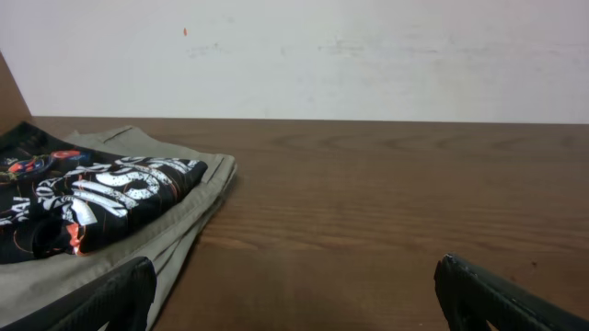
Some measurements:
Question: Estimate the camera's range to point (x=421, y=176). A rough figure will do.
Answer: 17 inches

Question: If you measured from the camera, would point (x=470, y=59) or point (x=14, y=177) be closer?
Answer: Point (x=14, y=177)

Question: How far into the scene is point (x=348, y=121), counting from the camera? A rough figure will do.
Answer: 24 inches

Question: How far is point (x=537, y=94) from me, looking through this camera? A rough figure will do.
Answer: 23 inches

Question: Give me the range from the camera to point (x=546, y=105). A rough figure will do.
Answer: 23 inches

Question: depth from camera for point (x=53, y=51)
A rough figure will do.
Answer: 22 inches

